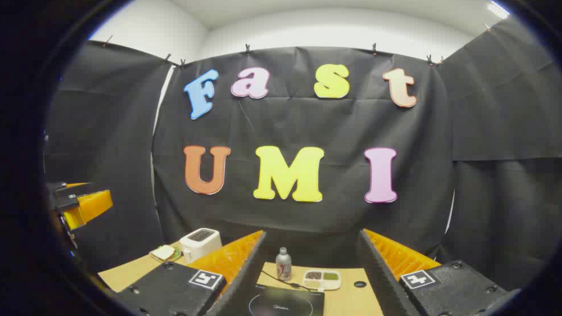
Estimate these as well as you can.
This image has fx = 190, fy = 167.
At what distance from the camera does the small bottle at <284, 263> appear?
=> approximately 626 mm
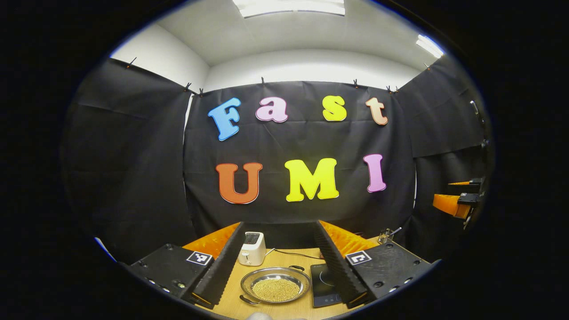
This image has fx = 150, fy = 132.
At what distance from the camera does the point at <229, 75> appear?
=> approximately 1172 mm
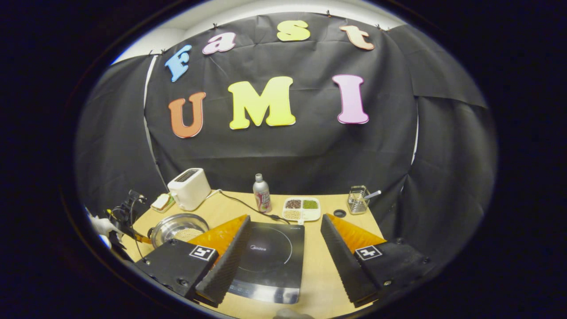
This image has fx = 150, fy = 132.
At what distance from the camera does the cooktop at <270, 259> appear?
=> approximately 318 mm
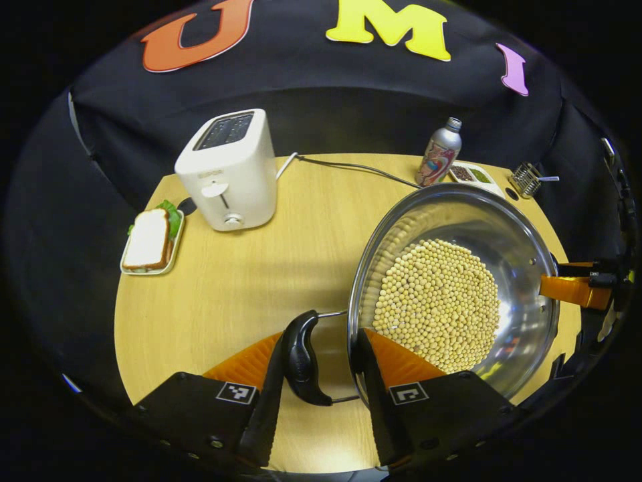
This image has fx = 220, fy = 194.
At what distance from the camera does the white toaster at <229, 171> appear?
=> approximately 206 mm
